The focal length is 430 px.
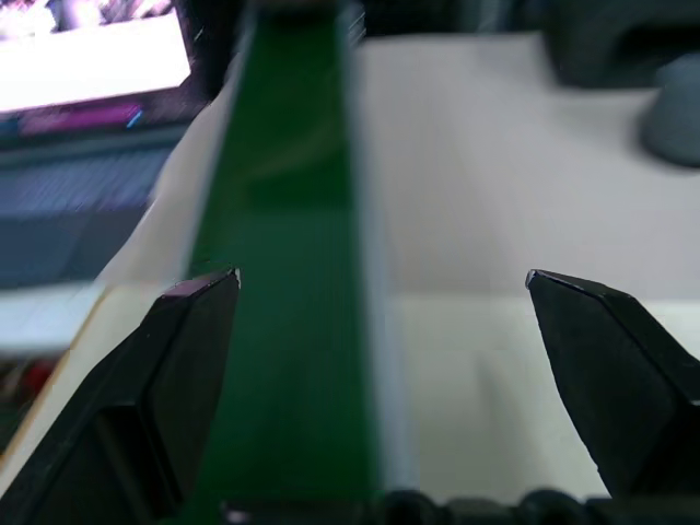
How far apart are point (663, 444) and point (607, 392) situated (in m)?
0.013

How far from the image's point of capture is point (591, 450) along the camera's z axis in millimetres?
79

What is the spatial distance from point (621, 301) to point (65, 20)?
1.821 feet

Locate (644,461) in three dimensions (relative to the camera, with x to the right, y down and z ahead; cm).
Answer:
(4.5, 3.0, 6.6)

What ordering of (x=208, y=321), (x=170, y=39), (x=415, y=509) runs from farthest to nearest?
(x=170, y=39), (x=208, y=321), (x=415, y=509)

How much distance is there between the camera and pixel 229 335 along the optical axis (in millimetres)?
95

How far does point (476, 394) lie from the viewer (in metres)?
0.178

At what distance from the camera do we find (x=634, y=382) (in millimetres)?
68

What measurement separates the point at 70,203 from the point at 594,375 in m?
0.505

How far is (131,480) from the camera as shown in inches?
2.46

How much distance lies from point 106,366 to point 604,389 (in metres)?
0.082

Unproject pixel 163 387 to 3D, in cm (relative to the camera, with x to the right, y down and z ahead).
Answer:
(-2.7, 1.8, 6.3)

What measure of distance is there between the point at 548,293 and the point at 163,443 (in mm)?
84

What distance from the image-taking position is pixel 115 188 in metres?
0.453

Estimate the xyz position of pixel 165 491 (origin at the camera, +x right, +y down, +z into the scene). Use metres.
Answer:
(-0.029, 0.036, 0.066)

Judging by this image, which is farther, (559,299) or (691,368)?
(559,299)

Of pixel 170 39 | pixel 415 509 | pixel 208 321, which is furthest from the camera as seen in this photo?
pixel 170 39

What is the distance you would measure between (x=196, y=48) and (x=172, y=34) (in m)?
0.028

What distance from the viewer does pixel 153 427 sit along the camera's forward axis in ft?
0.200

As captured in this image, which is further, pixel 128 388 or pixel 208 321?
pixel 208 321

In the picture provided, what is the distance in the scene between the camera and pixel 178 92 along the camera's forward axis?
450mm

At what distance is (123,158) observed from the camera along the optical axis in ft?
1.576
